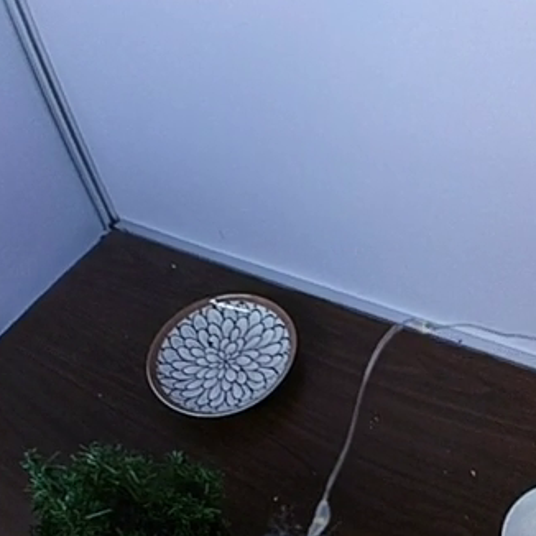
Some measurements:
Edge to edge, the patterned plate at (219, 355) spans 20.2 cm.
